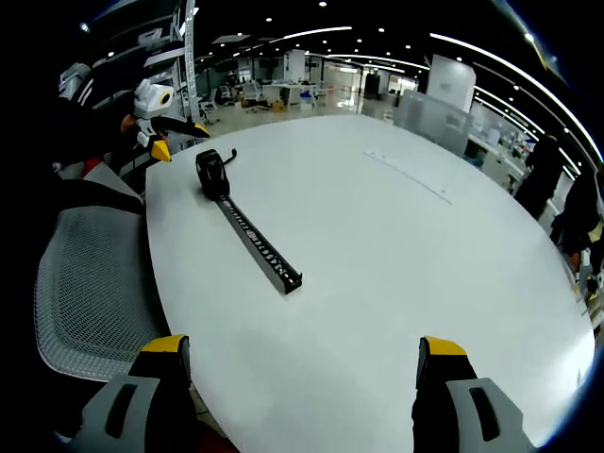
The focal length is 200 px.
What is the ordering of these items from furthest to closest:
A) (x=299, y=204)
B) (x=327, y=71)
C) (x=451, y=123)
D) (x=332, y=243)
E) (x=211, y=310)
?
1. (x=327, y=71)
2. (x=451, y=123)
3. (x=299, y=204)
4. (x=332, y=243)
5. (x=211, y=310)

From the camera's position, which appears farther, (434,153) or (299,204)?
(434,153)

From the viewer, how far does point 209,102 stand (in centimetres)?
363.5

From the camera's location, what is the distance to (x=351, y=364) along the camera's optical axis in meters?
0.17

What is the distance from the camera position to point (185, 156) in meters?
0.54

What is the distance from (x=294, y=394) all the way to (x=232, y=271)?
161 millimetres

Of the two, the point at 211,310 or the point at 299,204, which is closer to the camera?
the point at 211,310

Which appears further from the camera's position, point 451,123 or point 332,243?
point 451,123

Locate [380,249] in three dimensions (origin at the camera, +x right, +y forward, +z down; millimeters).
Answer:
(105, 265, 14)

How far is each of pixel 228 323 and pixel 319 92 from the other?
16.938 feet

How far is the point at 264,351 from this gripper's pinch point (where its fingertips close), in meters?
0.08

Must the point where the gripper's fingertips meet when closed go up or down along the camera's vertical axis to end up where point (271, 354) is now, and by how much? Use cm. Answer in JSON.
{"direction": "down", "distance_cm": 5.2}

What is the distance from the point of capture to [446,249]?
0.27 meters

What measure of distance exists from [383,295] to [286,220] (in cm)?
17.4

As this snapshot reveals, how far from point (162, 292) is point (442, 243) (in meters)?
0.42

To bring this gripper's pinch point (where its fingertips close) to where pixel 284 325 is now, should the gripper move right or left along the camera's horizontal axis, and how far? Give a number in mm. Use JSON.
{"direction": "left", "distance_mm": 26}

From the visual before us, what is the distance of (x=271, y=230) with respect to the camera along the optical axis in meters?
0.28

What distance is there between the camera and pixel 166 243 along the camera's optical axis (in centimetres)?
26.4

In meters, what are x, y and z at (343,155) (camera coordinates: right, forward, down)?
(0.094, 0.459, -0.210)

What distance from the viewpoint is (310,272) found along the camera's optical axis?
240mm

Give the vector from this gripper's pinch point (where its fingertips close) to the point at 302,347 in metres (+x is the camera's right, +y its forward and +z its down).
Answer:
(-0.007, 0.054, 0.046)

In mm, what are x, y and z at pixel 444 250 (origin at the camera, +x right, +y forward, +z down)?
(222, 264, 17)

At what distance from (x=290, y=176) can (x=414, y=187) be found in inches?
10.57

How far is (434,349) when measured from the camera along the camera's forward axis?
0.08 m

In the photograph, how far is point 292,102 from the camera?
11.857 ft

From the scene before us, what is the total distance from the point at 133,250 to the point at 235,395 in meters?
0.29

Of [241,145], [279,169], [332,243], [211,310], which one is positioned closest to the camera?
[211,310]
